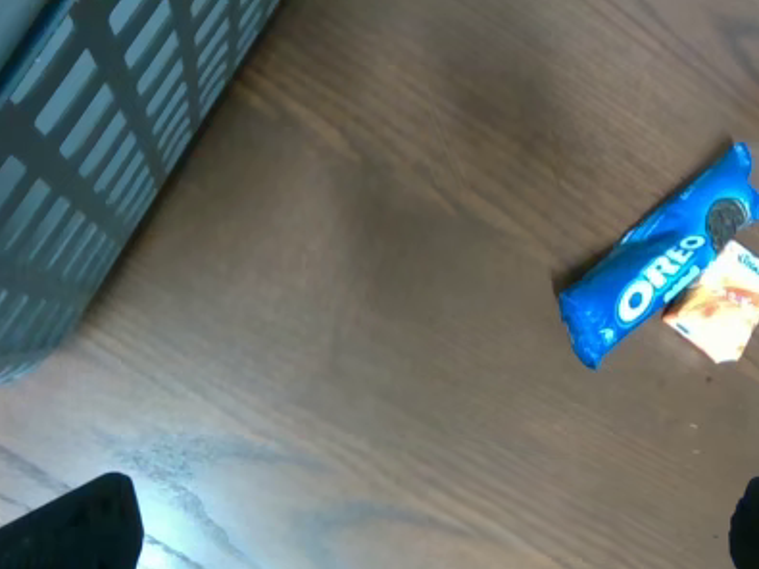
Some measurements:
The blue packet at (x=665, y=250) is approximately 5.4 centimeters in width.
